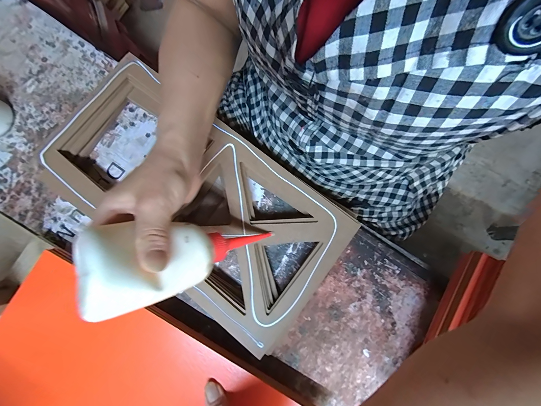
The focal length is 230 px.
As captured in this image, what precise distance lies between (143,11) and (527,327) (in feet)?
5.79

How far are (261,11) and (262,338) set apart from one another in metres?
0.31

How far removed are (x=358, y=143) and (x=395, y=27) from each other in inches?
5.11

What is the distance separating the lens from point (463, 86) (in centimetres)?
12.5

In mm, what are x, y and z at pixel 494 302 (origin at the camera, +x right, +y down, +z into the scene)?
(135, 60, 138)

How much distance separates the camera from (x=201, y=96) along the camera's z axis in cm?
24.5

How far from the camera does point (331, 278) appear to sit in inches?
12.04

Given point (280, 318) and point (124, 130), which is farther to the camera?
point (124, 130)

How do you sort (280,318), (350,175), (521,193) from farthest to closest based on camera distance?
(521,193)
(350,175)
(280,318)

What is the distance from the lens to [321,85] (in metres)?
0.16

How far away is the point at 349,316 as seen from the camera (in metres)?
0.30

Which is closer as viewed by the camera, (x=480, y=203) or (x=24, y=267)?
(x=24, y=267)

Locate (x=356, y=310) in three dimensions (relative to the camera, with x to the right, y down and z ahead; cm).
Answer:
(11.1, 13.9, 29.8)

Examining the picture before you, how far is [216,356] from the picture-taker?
0.877ft

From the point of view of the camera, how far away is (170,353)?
0.881 feet

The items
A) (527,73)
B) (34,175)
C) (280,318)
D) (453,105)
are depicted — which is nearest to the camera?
(527,73)

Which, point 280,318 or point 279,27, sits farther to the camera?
point 280,318

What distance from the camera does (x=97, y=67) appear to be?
37.1 centimetres

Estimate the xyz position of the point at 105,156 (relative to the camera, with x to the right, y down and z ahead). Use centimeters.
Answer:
(-24.9, -7.0, 34.7)

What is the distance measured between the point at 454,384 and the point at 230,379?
22.5 cm

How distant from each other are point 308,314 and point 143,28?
5.236ft

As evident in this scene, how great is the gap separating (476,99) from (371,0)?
79 millimetres

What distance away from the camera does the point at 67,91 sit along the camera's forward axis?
367mm
